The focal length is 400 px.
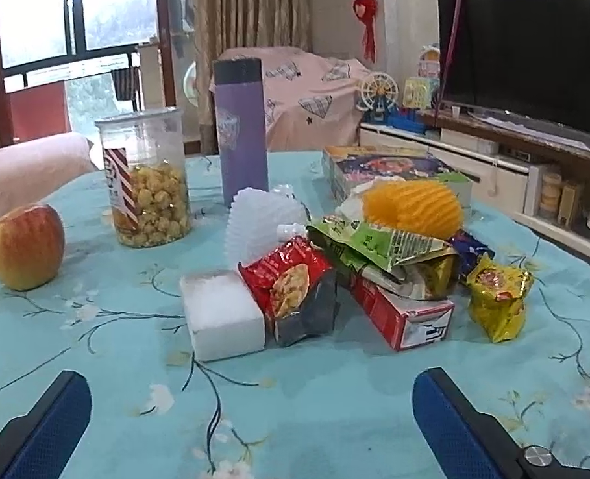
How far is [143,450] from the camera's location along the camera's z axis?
180mm

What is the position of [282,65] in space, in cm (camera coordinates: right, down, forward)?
(-5.5, -107.7, 238.0)

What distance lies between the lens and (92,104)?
2.85 m

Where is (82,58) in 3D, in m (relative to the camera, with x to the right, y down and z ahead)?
(-1.591, -1.434, 2.645)

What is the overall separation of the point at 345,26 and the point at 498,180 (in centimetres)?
159.8

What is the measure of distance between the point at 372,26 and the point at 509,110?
3.575 feet

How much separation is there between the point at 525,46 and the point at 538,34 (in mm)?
95

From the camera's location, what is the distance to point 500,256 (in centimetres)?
40.5

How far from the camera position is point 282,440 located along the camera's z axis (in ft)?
0.63

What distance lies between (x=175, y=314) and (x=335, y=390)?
14.4 centimetres

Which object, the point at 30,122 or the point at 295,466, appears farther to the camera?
the point at 30,122

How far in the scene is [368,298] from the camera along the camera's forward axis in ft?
0.96

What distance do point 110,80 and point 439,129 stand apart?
97.51 inches

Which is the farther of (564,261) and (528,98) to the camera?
(528,98)

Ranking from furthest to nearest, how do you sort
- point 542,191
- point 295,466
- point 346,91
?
point 346,91 → point 542,191 → point 295,466

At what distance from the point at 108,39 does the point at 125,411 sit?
127.59 inches

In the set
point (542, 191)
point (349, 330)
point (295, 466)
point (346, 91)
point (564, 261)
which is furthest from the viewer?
point (346, 91)

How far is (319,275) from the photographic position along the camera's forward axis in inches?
10.20

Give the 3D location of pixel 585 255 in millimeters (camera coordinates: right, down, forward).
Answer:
(1112, 41, 1269)

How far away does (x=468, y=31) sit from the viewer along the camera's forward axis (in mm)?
1718

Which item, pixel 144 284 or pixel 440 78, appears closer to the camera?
pixel 144 284

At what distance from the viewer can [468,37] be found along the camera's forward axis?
1735 mm

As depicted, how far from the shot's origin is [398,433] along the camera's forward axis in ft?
0.65
